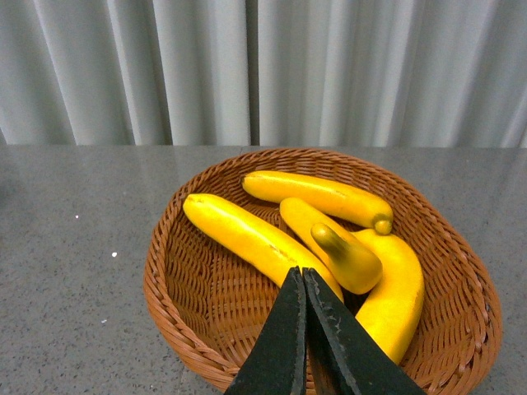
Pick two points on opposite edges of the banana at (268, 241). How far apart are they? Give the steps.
Physical size ≈ 4.0 cm
Endpoints: (253, 264), (278, 228)
Apparent size = √((278 - 253)² + (264 - 228)²) = 44 px
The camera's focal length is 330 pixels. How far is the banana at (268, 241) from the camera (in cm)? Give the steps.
Depth = focal length · physical size / apparent size = 330 · 4.0 / 44 = 30.0 cm
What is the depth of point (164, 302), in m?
0.209
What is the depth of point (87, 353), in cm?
25.5
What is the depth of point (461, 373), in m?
0.176
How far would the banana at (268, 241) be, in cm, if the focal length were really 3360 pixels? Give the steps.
Depth = focal length · physical size / apparent size = 3360 · 4.0 / 44 = 305.5 cm
